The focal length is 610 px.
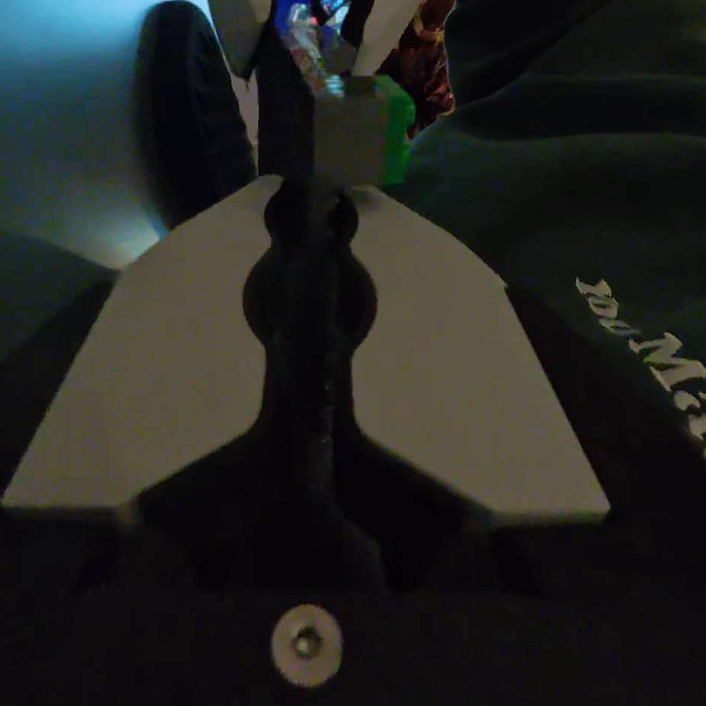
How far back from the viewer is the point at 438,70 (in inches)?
45.47

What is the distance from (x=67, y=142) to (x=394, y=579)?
170 millimetres

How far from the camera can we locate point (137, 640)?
54 millimetres

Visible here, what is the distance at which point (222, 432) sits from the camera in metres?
0.073

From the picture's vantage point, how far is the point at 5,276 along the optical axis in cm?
14.6

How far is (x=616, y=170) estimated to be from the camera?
287mm

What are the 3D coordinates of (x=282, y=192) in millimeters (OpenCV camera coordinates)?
(-14, -32, 116)

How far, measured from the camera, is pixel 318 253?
0.115 meters

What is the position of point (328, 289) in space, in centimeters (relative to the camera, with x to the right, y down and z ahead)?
(-0.5, -1.3, 11.9)

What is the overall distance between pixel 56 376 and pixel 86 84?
0.532ft

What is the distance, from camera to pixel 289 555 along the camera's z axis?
176 millimetres

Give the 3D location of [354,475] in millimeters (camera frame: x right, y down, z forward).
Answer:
(0, 13, 77)

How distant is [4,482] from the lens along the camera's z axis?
0.067 metres

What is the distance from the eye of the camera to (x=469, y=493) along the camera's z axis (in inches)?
2.76
